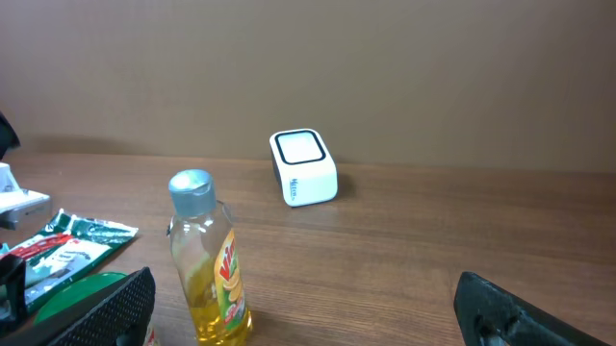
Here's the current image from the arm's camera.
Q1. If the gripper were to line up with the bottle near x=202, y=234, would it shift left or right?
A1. left

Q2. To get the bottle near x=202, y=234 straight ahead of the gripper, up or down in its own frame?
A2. Move down.

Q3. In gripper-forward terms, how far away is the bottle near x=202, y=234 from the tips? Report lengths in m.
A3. 0.115 m more.

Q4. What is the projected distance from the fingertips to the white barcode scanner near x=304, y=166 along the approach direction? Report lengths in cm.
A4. 37.1 cm in the pointing direction.

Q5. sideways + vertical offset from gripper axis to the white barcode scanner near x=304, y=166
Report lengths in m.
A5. You'd move 0.003 m left and 0.121 m down.

